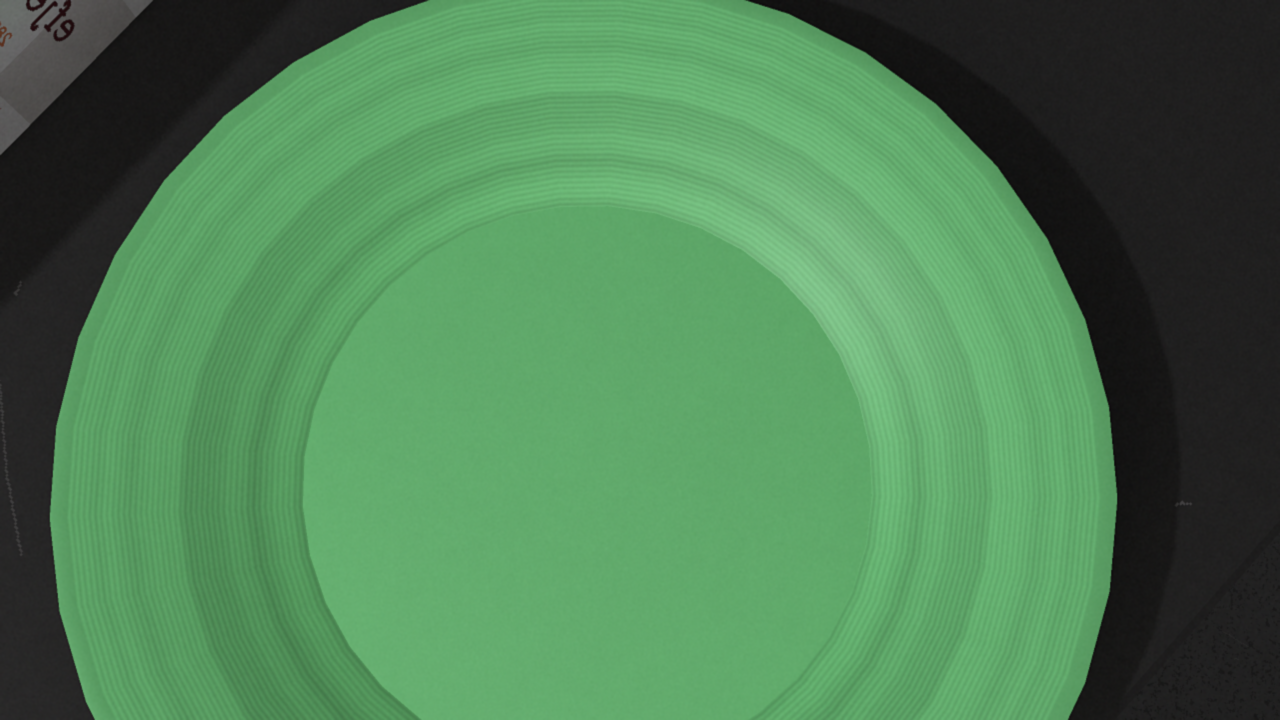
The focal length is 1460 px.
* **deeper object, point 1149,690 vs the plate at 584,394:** point 1149,690
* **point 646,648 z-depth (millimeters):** 275
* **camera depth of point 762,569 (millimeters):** 278
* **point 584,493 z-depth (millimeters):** 281
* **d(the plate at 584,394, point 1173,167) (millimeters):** 130
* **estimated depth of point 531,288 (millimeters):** 290
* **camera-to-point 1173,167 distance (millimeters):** 301
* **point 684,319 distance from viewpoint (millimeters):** 289
